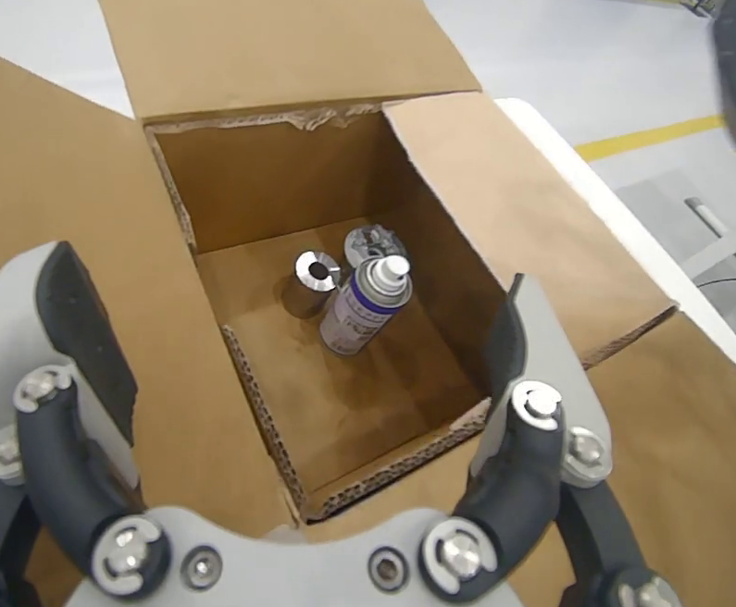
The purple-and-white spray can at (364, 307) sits 12.9 in from the camera.
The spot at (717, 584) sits 9.2 in from the camera.
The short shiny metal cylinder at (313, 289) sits 14.3 in from the camera.
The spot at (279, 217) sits 16.1 in from the camera.
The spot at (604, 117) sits 96.4 in from the camera.
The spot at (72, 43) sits 51.1 in from the camera.
